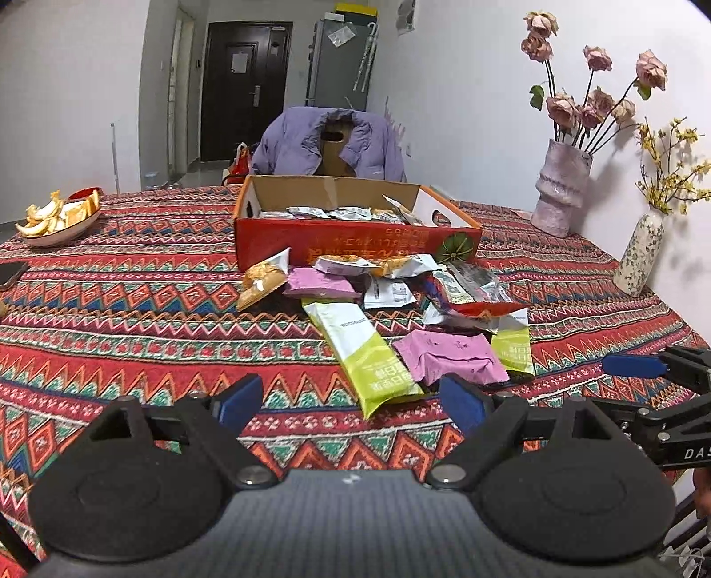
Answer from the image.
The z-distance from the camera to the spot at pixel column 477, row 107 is 1.208 m.
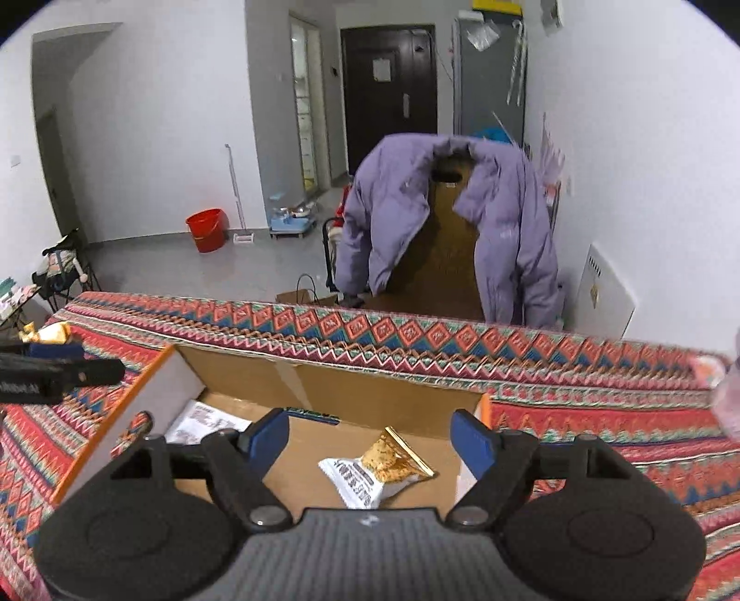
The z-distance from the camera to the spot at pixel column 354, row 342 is 0.435 m.
